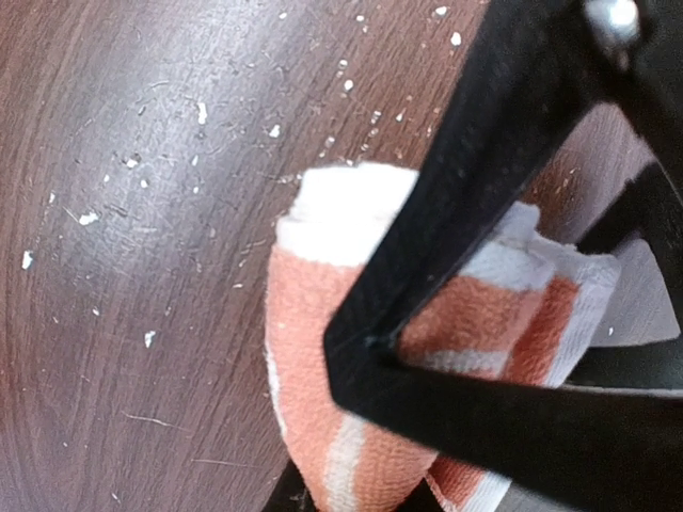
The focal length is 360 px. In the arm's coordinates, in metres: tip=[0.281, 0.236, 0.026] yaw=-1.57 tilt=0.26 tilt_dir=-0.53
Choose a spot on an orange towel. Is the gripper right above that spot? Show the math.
Orange towel: pixel (518, 317)
Where the gripper would land: (344, 412)
Error right in the picture: about 0.028 m
Error up in the picture: about 0.047 m
Picture right, in the arm's axes = (cos(yaw), sin(yaw)) = (cos(-1.57), sin(-1.57)) = (0.001, -1.000)
Picture up, in the arm's axes = (-sin(yaw), cos(yaw)) = (1.000, 0.001)
Move = error right * picture right + error up * picture up = 0.028 * (0.001, -1.000) + 0.047 * (1.000, 0.001) = (0.047, -0.028) m
Goal = tip + move = (0.281, 0.236) + (0.047, -0.028) = (0.328, 0.208) m
Distance to move = sqrt(0.047^2 + (-0.028)^2) = 0.055 m
Lined up (within 0.02 m)? 0.055 >= 0.02, so no
